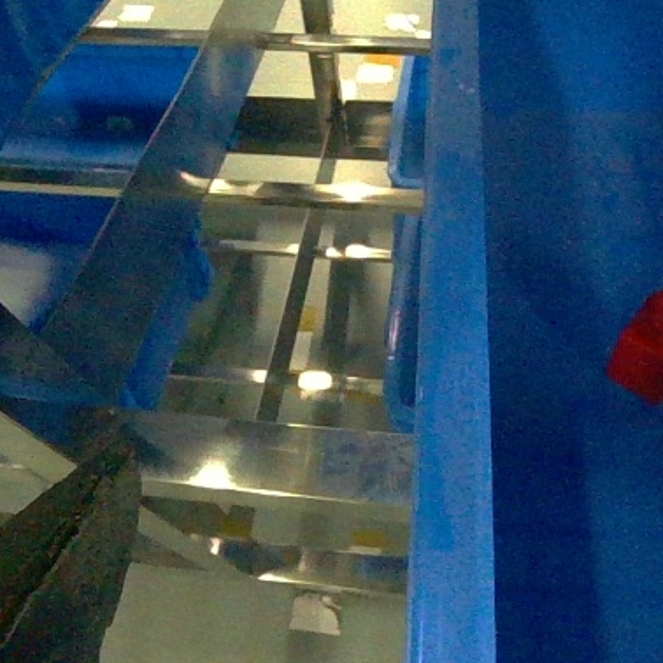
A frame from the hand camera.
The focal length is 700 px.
How far must the jaws travel forward to reach the level of the small red block? 20.5 cm more.
Estimate the left/right move needed to align the gripper with the small red block. 12.6 cm to the right, roughly.
